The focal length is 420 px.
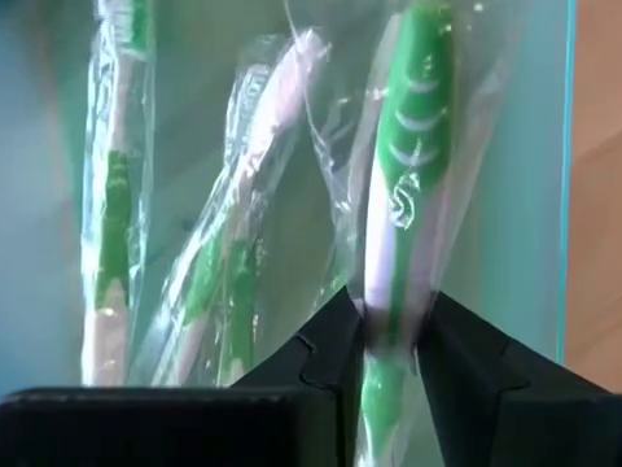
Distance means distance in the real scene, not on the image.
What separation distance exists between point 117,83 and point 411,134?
0.394 ft

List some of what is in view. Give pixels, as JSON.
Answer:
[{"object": "clear shiny wrapper", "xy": [389, 195]}]

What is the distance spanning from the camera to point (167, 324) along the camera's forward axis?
0.532 feet

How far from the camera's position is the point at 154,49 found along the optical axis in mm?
155

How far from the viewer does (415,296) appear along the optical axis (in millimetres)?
84

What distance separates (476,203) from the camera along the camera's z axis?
15.9 cm

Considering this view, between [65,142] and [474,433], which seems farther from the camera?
[65,142]

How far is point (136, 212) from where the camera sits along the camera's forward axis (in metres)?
0.161

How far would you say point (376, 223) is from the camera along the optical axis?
0.082 meters

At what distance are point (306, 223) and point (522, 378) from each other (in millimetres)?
110

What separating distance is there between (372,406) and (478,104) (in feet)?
0.371

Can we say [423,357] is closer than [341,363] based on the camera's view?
No

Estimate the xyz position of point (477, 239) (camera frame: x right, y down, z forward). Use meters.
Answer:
(0.066, 0.002, 0.161)

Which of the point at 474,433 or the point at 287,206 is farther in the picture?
the point at 287,206

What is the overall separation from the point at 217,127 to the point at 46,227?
8.0cm

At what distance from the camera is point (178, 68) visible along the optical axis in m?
0.155

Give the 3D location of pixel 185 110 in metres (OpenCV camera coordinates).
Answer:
(-0.045, -0.044, 0.157)

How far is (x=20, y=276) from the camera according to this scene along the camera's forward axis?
0.173 meters
